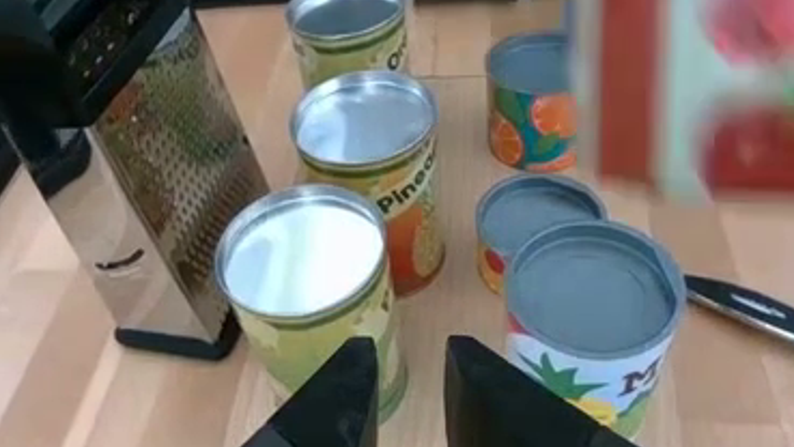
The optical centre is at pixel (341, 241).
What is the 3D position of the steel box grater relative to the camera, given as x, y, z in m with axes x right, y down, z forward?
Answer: (-0.104, -0.065, 0.299)
